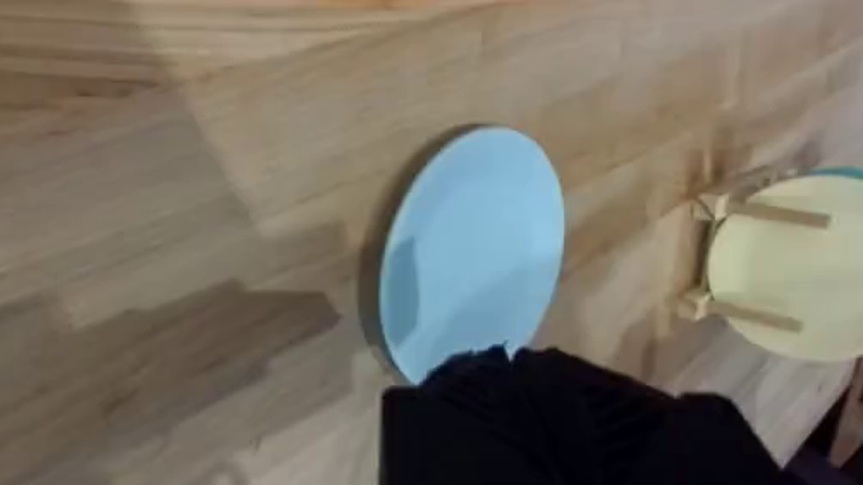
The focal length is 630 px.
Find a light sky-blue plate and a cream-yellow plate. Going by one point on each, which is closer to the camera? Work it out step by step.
Light sky-blue plate: at (475, 250), depth ≈ 26.7 cm
Cream-yellow plate: at (817, 267), depth ≈ 37.8 cm
Depths: 26.7 < 37.8
Closer: light sky-blue plate
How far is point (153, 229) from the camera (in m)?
0.180
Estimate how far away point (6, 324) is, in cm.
16.2
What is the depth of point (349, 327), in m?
0.240
